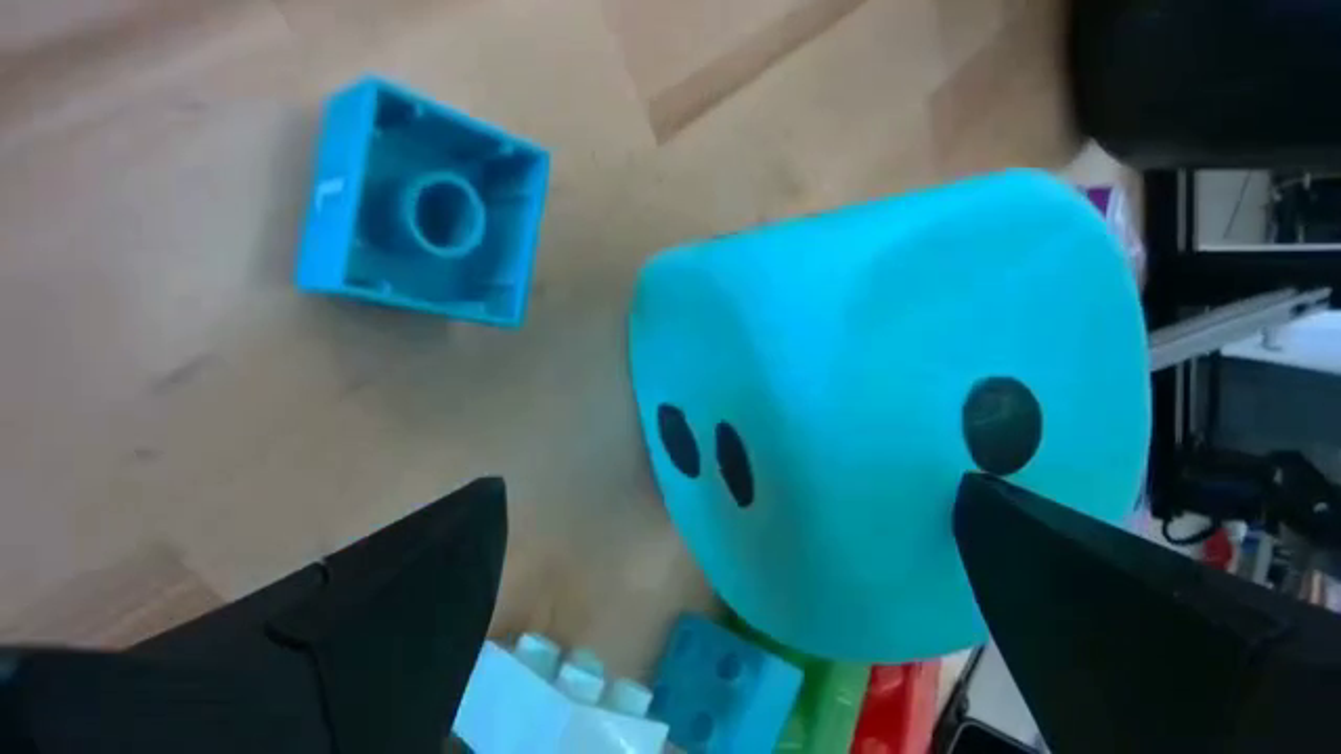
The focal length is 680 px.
After a horizontal flip of the image, would the blue brick at (424, 202) sit on the left side of the black pip?
1: yes
2: no
2
Splitting the picture with one vertical line so the blue brick at (424, 202) and the black pip land on different sides, which side gets the blue brick at (424, 202): left or right?
1: left
2: right
1
To reach the teal die at (902, 422) from the image centre, should the gripper move away from or towards the image's left edge?
1: towards
2: away from
2
